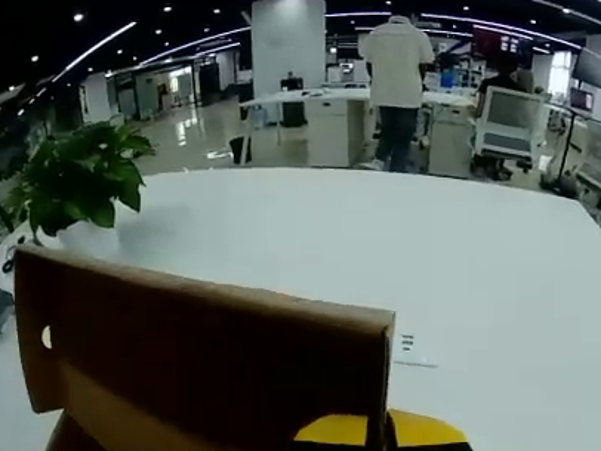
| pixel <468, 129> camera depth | 7.9 feet. |
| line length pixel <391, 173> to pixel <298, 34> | 16.4 feet. |
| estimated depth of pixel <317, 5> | 14.8 feet. |
